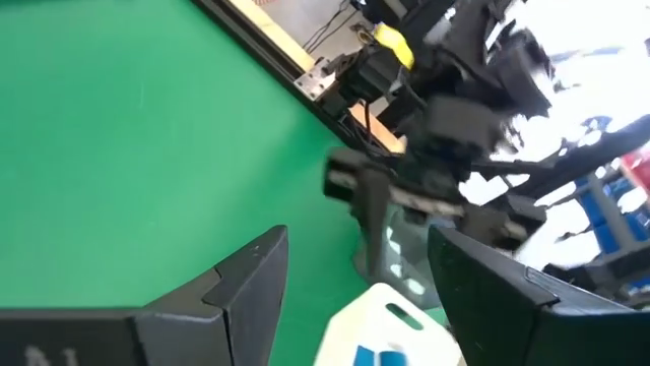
Need depth of point (242, 254) from the camera. Give it in centimetres. Tell me briefly.
Answer: 8.2 cm or so.
Please tell me the depth of point (149, 76) as seen from the camera. Give it in centimetres. Tell me briefly.
Answer: Maybe 43.5 cm.
Point (287, 349) and point (254, 88): which of them is farther from the lens? Answer in a sentence.
Answer: I'd go with point (254, 88).
How far does point (254, 88) sit from point (287, 349)? Give it in centimetres. Answer in a sentence.
Answer: My estimate is 40.4 cm.
Between point (52, 305) and point (569, 151), which is further from where the shot was taken? Answer in a sentence.
Answer: Point (569, 151) lies farther out.
